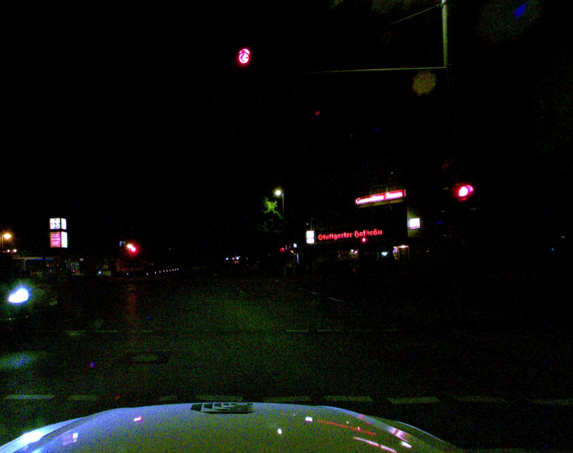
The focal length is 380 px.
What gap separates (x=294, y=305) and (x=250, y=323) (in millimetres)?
4307

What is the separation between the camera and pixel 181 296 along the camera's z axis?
633 inches

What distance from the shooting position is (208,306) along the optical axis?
41.0 ft

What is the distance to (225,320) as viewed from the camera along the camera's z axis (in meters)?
9.62

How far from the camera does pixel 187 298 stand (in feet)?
49.9

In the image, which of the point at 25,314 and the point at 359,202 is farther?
the point at 359,202

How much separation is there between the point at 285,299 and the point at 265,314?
4.21 m

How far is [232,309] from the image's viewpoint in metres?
11.7

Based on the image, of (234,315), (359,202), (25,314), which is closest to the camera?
(25,314)

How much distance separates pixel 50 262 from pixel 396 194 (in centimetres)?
4665

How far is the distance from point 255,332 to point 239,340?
801mm

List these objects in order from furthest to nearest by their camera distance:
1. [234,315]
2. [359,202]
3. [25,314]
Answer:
[359,202] > [234,315] > [25,314]

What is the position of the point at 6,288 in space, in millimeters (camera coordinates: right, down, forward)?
(-5872, 1268, 7114)

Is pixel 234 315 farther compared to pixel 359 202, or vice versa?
pixel 359 202

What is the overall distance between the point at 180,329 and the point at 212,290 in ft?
41.0

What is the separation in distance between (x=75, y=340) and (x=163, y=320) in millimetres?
2774

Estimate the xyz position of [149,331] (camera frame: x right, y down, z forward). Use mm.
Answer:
(-2964, 2252, 7853)

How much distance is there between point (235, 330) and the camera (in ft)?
26.6

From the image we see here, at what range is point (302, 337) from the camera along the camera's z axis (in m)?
7.53

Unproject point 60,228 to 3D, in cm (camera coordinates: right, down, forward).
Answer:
(-1769, 2, 2754)

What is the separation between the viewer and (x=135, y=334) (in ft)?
24.6

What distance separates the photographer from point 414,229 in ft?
118
